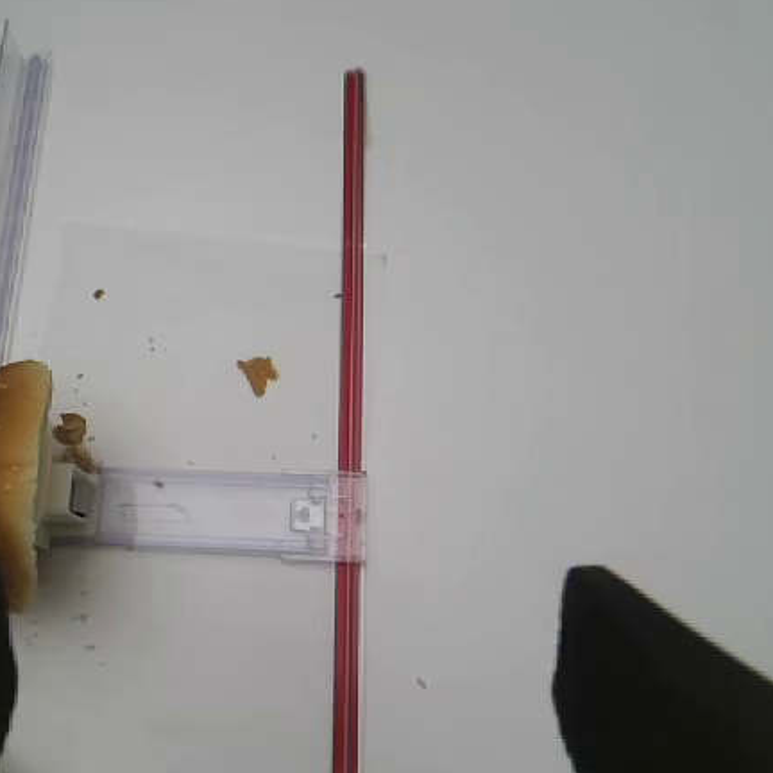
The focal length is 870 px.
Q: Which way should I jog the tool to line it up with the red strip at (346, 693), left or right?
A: Pretty sure it's right.
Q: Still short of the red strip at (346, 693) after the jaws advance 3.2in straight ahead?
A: Yes
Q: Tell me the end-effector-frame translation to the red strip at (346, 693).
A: It's 1.0in to the right, 6.6in down and 7.2in forward in the gripper's frame.
